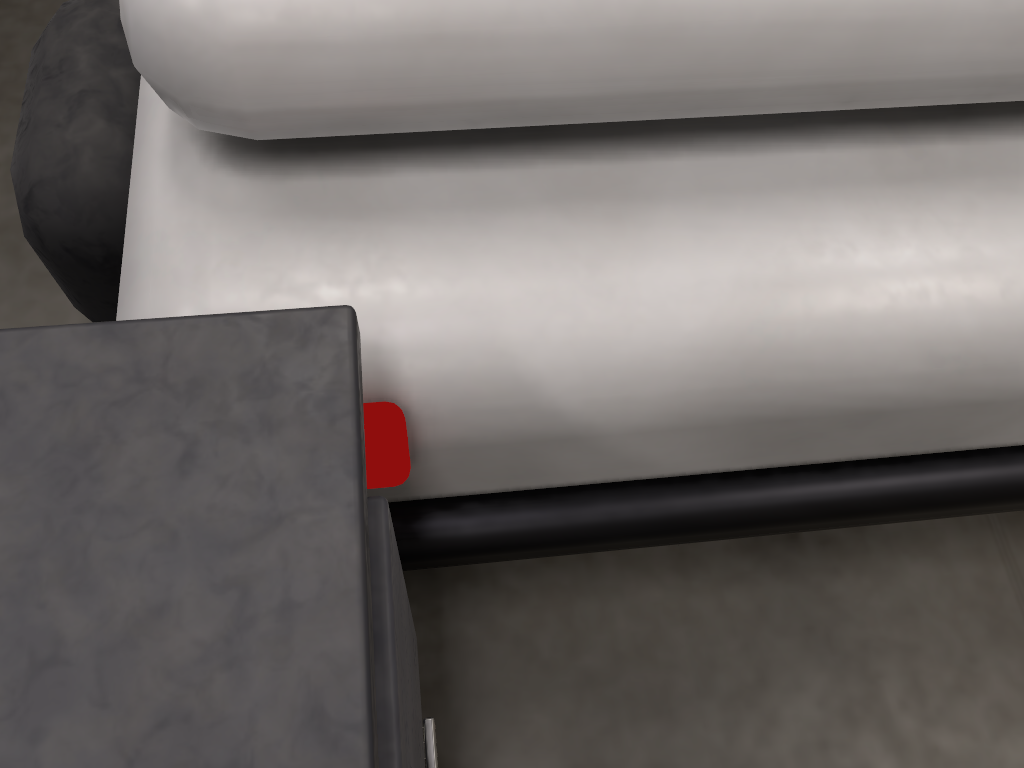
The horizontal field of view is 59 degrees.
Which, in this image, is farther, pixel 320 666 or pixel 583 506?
pixel 583 506

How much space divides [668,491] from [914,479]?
34.4cm

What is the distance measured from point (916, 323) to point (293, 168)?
0.722 metres

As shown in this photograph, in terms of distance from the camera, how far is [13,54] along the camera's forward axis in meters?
2.025

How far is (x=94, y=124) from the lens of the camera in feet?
4.190

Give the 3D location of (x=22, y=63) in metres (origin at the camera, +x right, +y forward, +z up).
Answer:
(-1.093, 2.014, 0.716)

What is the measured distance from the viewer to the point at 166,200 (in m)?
1.014

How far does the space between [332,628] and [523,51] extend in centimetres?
57.3

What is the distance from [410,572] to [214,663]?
0.906 m

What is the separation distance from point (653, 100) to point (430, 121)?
0.238 meters

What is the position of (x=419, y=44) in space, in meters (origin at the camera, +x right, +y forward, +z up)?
(-0.089, 0.867, 0.326)

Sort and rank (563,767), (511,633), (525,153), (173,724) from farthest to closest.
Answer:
(511,633) > (563,767) > (525,153) > (173,724)

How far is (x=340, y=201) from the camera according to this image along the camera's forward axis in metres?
1.006

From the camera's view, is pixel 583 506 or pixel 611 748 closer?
pixel 583 506

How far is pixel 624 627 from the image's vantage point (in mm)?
1499

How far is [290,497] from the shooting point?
0.686 meters

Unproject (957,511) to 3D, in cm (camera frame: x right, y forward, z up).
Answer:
(62.9, 127.3, -18.0)

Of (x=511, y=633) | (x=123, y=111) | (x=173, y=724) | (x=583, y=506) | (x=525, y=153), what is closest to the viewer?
(x=173, y=724)

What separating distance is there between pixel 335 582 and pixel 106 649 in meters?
0.162

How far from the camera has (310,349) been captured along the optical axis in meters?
0.746

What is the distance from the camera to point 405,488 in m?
1.117

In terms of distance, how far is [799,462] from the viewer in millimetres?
1203
